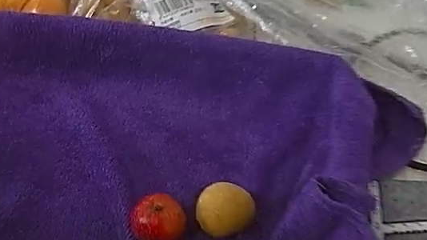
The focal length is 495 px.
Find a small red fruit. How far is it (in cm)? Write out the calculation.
Position in the image: (157, 218)
Edges: (128, 220), (187, 220)
Apparent size = 187 − 128 = 59 px
Real size ≈ 2.5 cm
Depth = focal length × real size / apparent size = 495 × 2.5 / 59 = 21.0 cm
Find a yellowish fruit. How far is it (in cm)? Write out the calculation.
Position in the image: (224, 207)
Edges: (195, 218), (254, 199)
Apparent size = √((254 − 195)² + (218 − 199)²) = 62 px
Real size ≈ 2.6 cm
Depth = focal length × real size / apparent size = 495 × 2.6 / 62 = 20.8 cm
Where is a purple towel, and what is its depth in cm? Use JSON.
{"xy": [49, 105], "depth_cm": 27.2}
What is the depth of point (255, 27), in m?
0.284
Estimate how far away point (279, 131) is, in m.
0.256
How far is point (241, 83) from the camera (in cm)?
26.7
